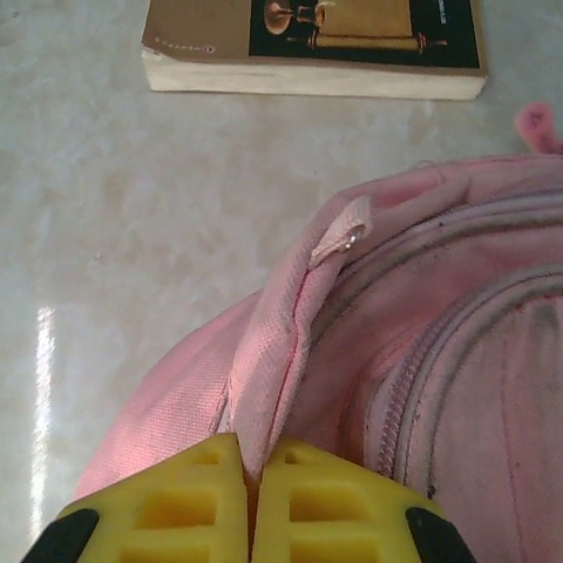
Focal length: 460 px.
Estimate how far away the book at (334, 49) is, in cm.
28.0
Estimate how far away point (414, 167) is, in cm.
27.5
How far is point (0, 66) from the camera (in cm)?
30.5
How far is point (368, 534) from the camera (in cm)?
5.9
